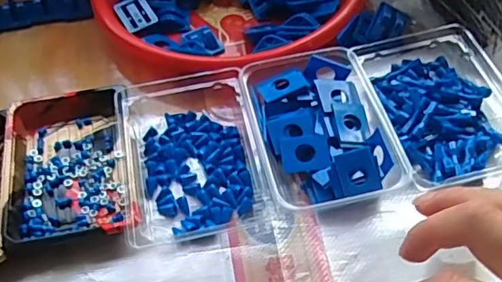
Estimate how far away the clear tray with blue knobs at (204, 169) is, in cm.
47.8
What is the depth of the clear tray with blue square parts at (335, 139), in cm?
47.2
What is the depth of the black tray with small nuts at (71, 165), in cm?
47.2
